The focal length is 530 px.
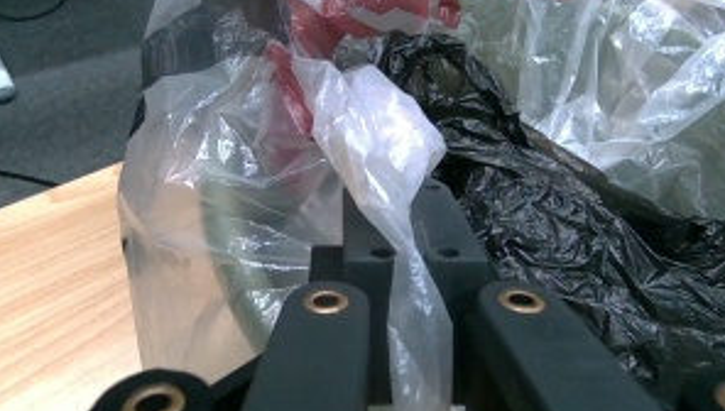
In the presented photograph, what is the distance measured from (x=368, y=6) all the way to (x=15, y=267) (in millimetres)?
271

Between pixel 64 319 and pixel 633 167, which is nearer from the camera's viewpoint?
pixel 633 167

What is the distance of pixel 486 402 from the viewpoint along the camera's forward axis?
0.239 ft

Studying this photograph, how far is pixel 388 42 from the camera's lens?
0.637 ft

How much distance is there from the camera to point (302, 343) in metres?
0.06

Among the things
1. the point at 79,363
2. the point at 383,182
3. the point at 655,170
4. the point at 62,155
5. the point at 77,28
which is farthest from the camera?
the point at 77,28

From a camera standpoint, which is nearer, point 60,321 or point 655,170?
point 655,170

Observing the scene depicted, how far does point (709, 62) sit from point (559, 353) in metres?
0.19

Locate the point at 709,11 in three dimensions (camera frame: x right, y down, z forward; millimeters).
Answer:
(137, -77, 213)

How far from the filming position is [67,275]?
1.048 ft

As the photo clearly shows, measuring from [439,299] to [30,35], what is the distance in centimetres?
172.5

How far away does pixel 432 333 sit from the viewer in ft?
0.26

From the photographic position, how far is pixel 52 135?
120.7 centimetres

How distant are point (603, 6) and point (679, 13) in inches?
1.17

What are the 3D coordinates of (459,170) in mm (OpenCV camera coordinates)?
(32, -12, 177)

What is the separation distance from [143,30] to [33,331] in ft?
4.75

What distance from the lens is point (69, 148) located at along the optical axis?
1.19 m

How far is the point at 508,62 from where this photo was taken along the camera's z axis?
222mm

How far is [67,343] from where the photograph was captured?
0.29 metres

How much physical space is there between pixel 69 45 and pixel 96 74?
162 mm

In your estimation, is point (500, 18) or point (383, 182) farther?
point (500, 18)

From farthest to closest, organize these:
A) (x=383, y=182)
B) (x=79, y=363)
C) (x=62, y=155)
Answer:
1. (x=62, y=155)
2. (x=79, y=363)
3. (x=383, y=182)

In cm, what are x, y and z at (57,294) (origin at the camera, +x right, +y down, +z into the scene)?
(-18.3, 5.3, 31.0)
